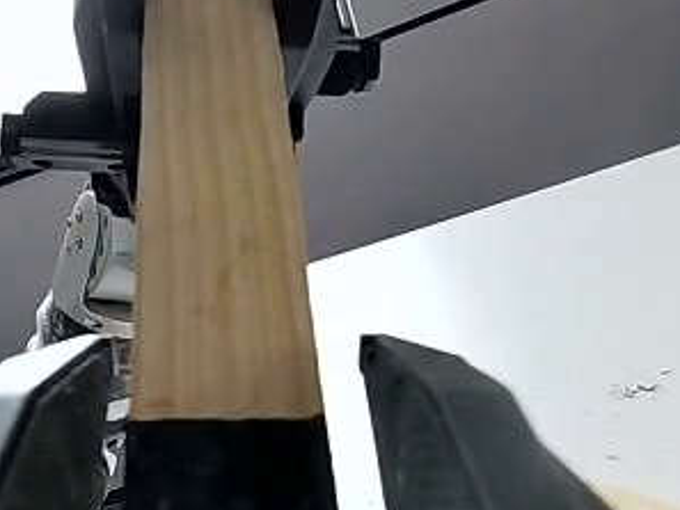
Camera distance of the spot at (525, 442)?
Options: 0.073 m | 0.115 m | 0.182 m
0.073 m
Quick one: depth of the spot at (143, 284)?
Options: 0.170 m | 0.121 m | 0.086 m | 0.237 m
0.121 m
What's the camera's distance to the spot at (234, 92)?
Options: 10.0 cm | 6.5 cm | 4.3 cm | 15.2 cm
15.2 cm
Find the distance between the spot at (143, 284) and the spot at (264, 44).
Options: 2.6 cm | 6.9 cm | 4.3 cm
6.9 cm
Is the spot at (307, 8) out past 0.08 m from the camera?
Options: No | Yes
Yes
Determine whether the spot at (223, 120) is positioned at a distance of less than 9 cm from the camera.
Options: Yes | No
No
